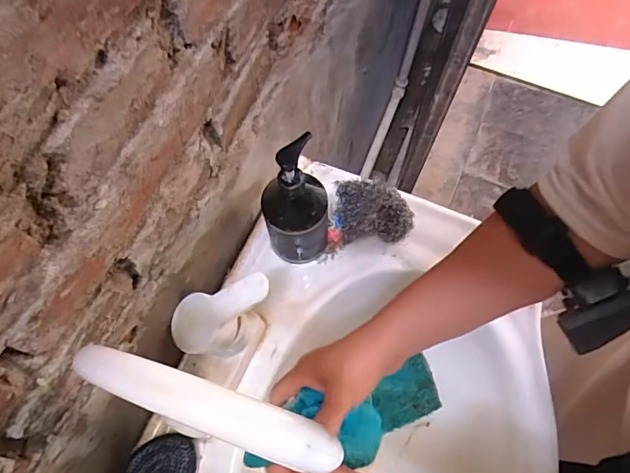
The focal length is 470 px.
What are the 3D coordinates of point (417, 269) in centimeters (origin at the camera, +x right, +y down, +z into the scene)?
(12.6, 4.0, 58.4)

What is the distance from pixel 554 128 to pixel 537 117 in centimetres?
6.7

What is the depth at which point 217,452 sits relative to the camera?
0.497 metres

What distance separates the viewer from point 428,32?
5.595 ft

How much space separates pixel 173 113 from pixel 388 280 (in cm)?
35.1

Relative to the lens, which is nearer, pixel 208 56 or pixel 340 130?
pixel 208 56

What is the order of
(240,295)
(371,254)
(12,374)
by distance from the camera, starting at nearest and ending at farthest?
(12,374) → (240,295) → (371,254)

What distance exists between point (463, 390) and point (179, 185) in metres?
0.419

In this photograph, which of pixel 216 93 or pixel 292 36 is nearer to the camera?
pixel 216 93

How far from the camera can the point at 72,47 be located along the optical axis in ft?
0.737

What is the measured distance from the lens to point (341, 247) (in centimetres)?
58.9

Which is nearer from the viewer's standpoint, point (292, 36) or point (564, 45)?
point (292, 36)

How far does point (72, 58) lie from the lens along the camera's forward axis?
0.745ft

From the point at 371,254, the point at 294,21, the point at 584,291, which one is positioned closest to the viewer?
the point at 584,291

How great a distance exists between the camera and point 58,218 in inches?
10.52

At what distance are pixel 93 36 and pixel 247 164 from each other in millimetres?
260

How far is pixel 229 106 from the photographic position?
410mm

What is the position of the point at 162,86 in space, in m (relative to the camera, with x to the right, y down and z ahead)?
(-0.097, -0.096, 0.302)

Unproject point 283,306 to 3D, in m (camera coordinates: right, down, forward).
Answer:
(-0.038, 0.083, 0.563)

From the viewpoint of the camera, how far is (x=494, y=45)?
169.0 cm

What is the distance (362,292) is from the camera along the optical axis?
0.586 m

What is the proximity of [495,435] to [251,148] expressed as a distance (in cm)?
41.3

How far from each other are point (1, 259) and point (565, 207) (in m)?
0.338
